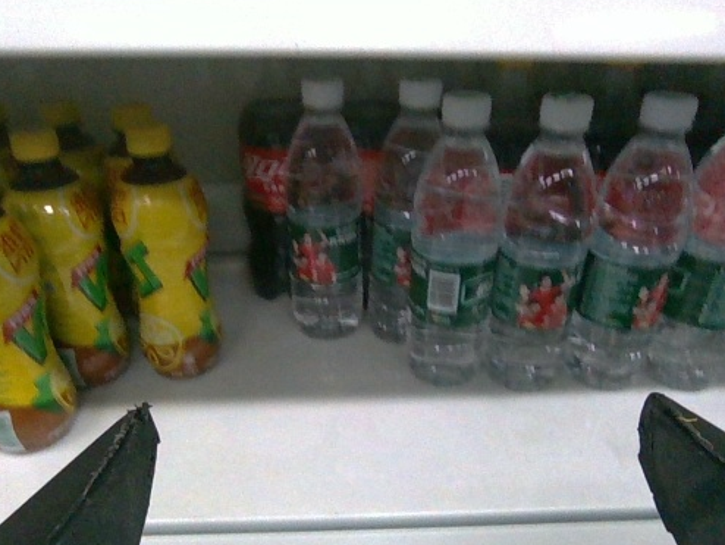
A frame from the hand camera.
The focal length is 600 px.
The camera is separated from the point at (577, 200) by 0.409 meters.
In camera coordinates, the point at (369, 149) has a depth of 0.499 meters.
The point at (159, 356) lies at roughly 0.465 meters from the camera.
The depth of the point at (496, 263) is 0.448 meters.
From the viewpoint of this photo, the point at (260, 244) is 0.567 meters away.
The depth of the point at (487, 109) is 0.405 meters.
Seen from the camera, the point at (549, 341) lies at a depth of 0.454 meters.
